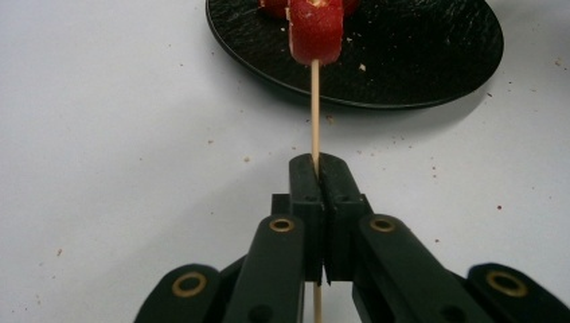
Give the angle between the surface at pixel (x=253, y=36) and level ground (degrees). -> 17°.
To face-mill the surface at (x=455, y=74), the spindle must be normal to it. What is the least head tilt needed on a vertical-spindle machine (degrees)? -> 19°.
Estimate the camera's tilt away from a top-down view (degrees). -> 33°.
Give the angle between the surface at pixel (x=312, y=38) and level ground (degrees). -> 67°.
